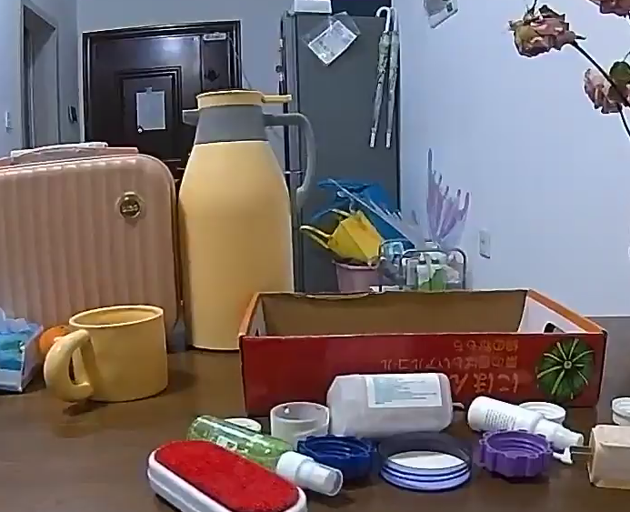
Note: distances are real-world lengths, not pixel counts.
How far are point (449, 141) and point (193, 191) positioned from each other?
1969mm

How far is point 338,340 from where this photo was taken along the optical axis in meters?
0.561

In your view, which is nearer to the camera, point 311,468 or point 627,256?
point 311,468

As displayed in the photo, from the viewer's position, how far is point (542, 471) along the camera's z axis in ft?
1.417

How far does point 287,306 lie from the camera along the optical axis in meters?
0.784

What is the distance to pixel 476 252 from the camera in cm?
234.5

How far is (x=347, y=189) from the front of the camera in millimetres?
3096

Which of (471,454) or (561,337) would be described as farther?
(561,337)

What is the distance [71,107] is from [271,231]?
4.237m

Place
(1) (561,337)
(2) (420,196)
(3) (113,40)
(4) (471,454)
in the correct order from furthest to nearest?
(3) (113,40) > (2) (420,196) > (1) (561,337) > (4) (471,454)

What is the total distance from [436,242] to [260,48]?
8.950ft

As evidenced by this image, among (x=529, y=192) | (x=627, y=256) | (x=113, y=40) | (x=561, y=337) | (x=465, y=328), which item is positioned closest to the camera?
(x=561, y=337)

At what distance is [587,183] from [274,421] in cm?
129.0

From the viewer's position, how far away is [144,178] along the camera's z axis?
0.762 meters

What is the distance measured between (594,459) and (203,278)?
506mm

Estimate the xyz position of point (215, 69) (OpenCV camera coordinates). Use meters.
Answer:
(-0.724, -1.408, 4.918)

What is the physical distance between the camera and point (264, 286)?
805mm

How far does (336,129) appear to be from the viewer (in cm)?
337.0

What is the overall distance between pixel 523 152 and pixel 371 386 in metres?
1.606

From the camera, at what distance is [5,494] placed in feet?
1.381

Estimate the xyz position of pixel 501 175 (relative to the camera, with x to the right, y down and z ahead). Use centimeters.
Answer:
(58.7, -26.8, 210.6)

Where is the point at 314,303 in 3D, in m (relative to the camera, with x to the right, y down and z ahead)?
(-0.001, 0.054, 0.785)

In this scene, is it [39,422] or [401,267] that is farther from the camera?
[401,267]
